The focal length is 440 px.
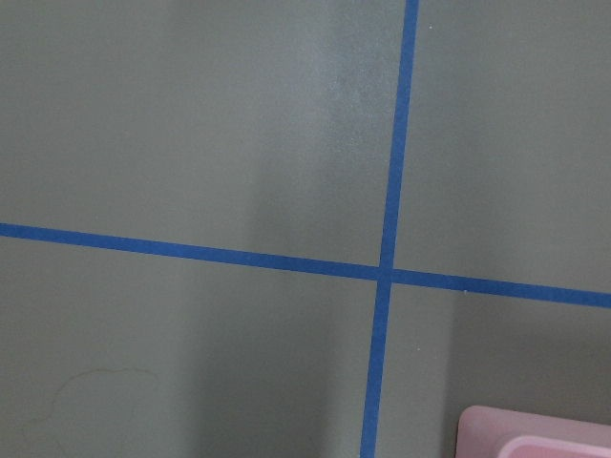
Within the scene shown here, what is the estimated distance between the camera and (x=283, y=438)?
0.30m

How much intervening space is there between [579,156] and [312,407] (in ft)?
0.86

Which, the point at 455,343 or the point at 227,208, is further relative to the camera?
the point at 227,208

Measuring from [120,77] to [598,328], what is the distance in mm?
401

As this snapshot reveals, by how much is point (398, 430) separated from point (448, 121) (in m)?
0.22

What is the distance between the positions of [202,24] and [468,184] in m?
0.24

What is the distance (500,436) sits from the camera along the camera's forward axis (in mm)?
212

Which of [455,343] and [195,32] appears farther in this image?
[195,32]

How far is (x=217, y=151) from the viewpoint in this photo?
34.1cm

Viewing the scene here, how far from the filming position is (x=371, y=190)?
0.33 m

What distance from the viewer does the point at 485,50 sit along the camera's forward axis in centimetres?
33.5

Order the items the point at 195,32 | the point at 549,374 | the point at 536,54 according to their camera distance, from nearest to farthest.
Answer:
the point at 549,374 < the point at 536,54 < the point at 195,32

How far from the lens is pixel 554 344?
300 mm

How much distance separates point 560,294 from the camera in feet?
1.00

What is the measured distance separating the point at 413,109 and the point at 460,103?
1.37 inches

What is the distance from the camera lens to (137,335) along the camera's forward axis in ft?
1.06

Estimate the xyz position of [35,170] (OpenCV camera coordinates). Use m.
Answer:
(-0.215, -0.046, 0.350)

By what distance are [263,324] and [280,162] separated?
121 millimetres

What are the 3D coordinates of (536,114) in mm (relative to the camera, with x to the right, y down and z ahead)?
(169, -83, 325)

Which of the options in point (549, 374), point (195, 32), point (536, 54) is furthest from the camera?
point (195, 32)

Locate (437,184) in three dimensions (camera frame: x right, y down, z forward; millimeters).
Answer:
(96, -31, 323)

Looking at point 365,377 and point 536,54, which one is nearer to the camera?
point 365,377

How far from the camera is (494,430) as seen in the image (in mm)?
227
